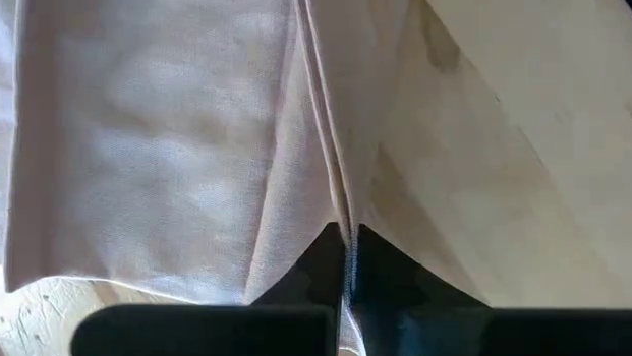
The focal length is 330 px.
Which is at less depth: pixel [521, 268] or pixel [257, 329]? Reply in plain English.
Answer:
It looks like pixel [257, 329] is nearer.
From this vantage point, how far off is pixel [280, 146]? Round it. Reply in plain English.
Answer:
About 13cm.
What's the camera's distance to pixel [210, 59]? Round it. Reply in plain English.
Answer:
13cm, roughly.
